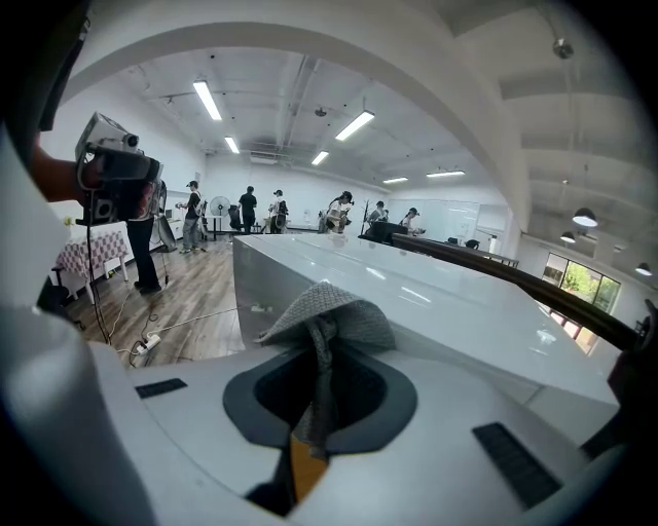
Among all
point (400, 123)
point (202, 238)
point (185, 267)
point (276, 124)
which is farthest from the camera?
point (202, 238)

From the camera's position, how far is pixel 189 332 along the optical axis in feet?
3.548

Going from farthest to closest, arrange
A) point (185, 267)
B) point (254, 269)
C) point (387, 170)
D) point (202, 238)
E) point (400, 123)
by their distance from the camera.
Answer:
point (387, 170) → point (202, 238) → point (400, 123) → point (185, 267) → point (254, 269)

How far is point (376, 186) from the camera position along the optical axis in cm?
607.9

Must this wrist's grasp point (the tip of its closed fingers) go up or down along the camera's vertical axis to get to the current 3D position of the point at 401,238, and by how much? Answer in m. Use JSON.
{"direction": "up", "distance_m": 0.218}

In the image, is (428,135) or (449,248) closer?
(449,248)

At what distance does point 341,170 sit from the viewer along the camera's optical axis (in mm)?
5564

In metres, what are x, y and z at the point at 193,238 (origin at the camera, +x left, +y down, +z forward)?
(3.458, -0.593, 3.273)

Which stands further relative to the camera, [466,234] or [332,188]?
[332,188]

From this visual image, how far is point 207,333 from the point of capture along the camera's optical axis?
44.98 inches

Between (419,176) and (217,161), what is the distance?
774.4 centimetres

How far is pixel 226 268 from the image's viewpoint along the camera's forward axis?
2545 mm

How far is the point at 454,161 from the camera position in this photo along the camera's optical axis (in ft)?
11.689

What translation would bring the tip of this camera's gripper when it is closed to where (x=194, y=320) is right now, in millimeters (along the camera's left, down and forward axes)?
(1339, 540, 1133)

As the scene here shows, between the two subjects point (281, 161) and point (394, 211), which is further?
point (394, 211)

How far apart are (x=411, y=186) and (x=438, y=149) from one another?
2.031 m

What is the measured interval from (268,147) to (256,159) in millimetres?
623

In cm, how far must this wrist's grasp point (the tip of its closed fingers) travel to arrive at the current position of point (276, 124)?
525.6

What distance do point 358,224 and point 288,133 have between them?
4195 millimetres

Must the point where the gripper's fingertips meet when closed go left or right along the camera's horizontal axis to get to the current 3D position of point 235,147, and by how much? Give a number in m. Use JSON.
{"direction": "left", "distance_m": 2.630}

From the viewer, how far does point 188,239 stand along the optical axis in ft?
10.273

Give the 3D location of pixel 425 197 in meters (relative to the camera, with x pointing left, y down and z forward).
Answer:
(-3.635, -2.387, 4.993)

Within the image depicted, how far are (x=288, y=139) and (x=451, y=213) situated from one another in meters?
5.798

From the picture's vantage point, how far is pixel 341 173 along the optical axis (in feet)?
18.268

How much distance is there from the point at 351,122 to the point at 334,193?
3.680 meters

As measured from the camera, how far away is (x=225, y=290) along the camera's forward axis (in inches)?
74.16

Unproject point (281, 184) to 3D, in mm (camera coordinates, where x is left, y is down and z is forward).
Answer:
(1740, -2915, 5369)
